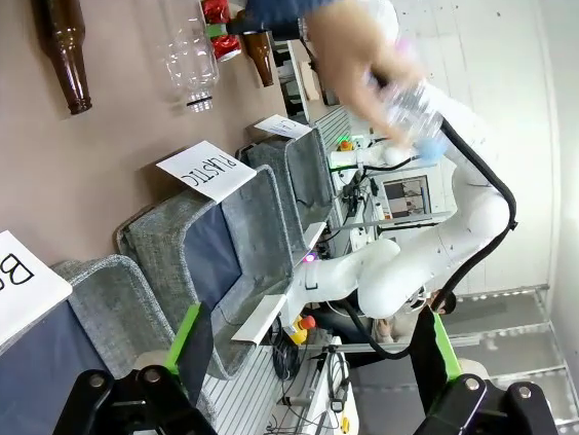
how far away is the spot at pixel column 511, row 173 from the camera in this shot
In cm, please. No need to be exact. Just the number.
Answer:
312
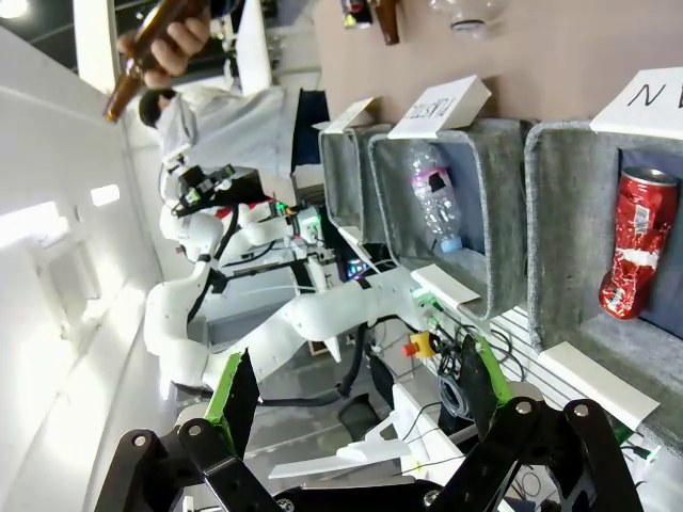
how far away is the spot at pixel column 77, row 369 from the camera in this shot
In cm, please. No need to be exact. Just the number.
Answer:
219
